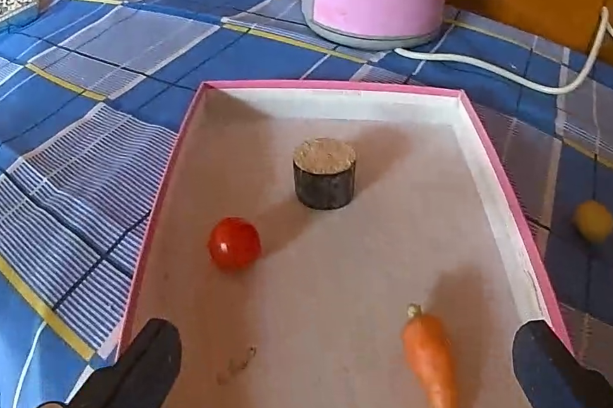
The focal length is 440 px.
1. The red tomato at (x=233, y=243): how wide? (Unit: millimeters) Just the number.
25
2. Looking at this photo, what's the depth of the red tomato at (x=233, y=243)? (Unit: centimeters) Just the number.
19.8
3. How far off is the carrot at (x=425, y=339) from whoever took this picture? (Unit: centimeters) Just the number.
17.2
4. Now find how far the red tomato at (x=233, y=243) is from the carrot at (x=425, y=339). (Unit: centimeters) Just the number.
9.7
